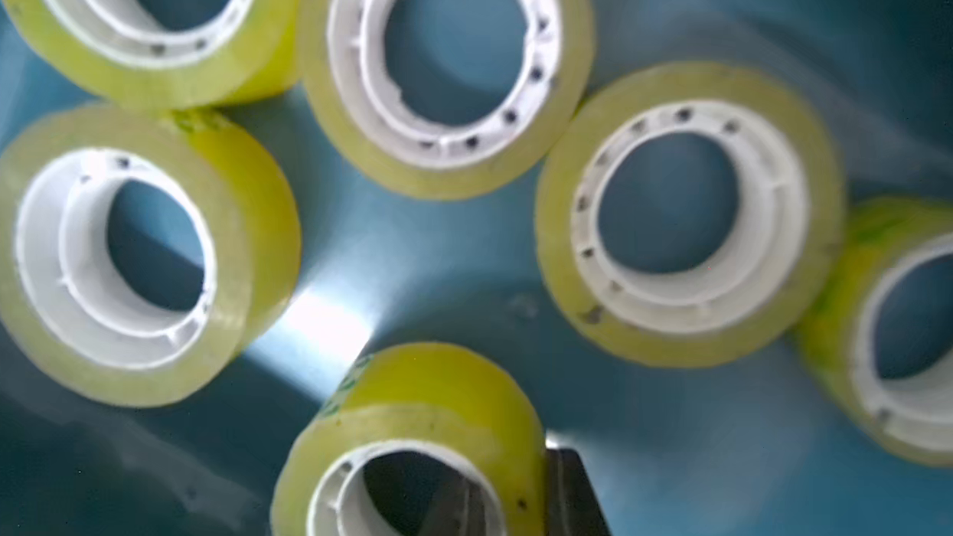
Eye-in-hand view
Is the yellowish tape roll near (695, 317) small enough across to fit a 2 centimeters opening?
no
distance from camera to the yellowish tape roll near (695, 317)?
about 0.086 meters
